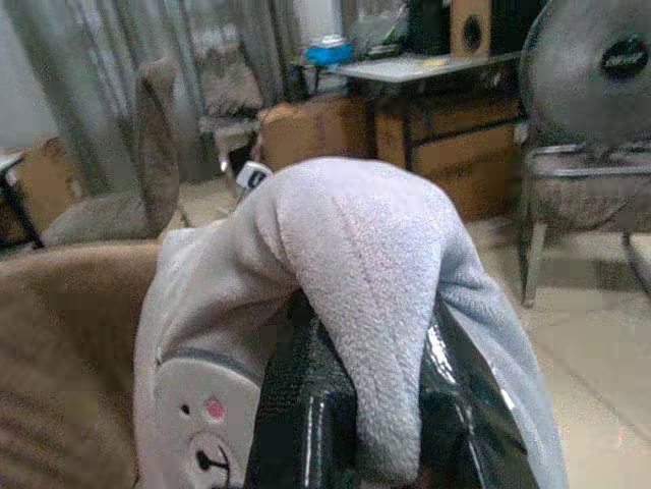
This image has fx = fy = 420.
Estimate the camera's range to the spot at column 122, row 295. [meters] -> 0.589 meters
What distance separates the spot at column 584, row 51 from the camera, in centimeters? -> 104.0 centimeters
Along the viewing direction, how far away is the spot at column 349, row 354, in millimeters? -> 62 millimeters
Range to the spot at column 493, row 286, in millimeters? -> 108 millimeters
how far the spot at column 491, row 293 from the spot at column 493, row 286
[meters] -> 0.004 meters
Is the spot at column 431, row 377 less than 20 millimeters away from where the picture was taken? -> no
